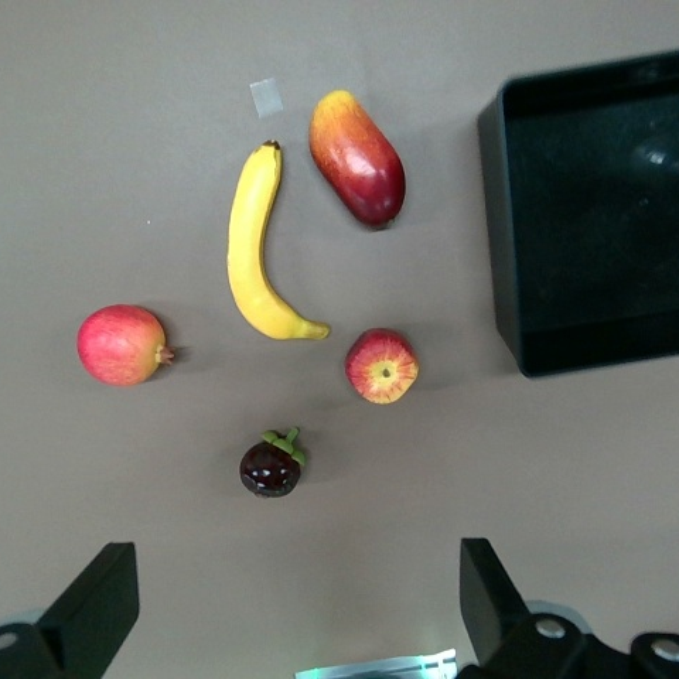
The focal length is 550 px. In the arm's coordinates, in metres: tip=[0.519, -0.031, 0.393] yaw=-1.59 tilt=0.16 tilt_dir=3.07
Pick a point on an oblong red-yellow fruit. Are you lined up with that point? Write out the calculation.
Oblong red-yellow fruit: at (355, 156)
Going straight down, the gripper lands at: (329, 308)
Error right in the image ≈ 0.025 m
Error up in the image ≈ 0.141 m
Image right, in the arm's axes = (cos(yaw), sin(yaw)) = (cos(-1.59), sin(-1.59)) = (-0.019, -1.000)
Image up, in the arm's axes = (-sin(yaw), cos(yaw)) = (1.000, -0.019)
Move = error right × image right + error up × image up = 0.025 × (-0.019, -1.000) + 0.141 × (1.000, -0.019) = (0.141, -0.028) m
Goal = tip + move = (0.519, -0.031) + (0.141, -0.028) = (0.660, -0.059) m
Distance to move = √(0.141² + (-0.028)²) = 0.144 m
Lined up (within 0.02 m)? 0.144 ≥ 0.02, so no
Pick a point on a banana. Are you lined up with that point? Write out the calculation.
Banana: at (265, 310)
Going straight down, the gripper lands at: (329, 308)
Error right in the image ≈ -0.061 m
Error up in the image ≈ 0.004 m
Image right, in the arm's axes = (cos(yaw), sin(yaw)) = (cos(-1.59), sin(-1.59)) = (-0.019, -1.000)
Image up, in the arm's axes = (-sin(yaw), cos(yaw)) = (1.000, -0.019)
Move = error right × image right + error up × image up = -0.061 × (-0.019, -1.000) + 0.004 × (1.000, -0.019) = (0.005, 0.061) m
Goal = tip + move = (0.519, -0.031) + (0.005, 0.061) = (0.524, 0.030) m
Distance to move = √(0.005² + 0.061²) = 0.061 m
Lined up (within 0.02 m)? 0.061 ≥ 0.02, so no
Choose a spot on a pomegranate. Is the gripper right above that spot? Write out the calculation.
Pomegranate: at (123, 347)
Going straight down, the gripper lands at: (329, 308)
Error right in the image ≈ -0.186 m
Error up in the image ≈ -0.021 m
Image right, in the arm's axes = (cos(yaw), sin(yaw)) = (cos(-1.59), sin(-1.59)) = (-0.019, -1.000)
Image up, in the arm's axes = (-sin(yaw), cos(yaw)) = (1.000, -0.019)
Move = error right × image right + error up × image up = -0.186 × (-0.019, -1.000) + (-0.021) × (1.000, -0.019) = (-0.017, 0.186) m
Goal = tip + move = (0.519, -0.031) + (-0.017, 0.186) = (0.502, 0.155) m
Distance to move = √((-0.017)² + 0.186²) = 0.187 m
Lined up (within 0.02 m)? 0.187 ≥ 0.02, so no
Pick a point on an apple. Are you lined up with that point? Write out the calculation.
Apple: at (381, 361)
Going straight down, the gripper lands at: (329, 308)
Error right in the image ≈ 0.047 m
Error up in the image ≈ -0.039 m
Image right, in the arm's axes = (cos(yaw), sin(yaw)) = (cos(-1.59), sin(-1.59)) = (-0.019, -1.000)
Image up, in the arm's axes = (-sin(yaw), cos(yaw)) = (1.000, -0.019)
Move = error right × image right + error up × image up = 0.047 × (-0.019, -1.000) + (-0.039) × (1.000, -0.019) = (-0.040, -0.046) m
Goal = tip + move = (0.519, -0.031) + (-0.040, -0.046) = (0.479, -0.077) m
Distance to move = √((-0.040)² + (-0.046)²) = 0.061 m
Lined up (within 0.02 m)? 0.061 ≥ 0.02, so no
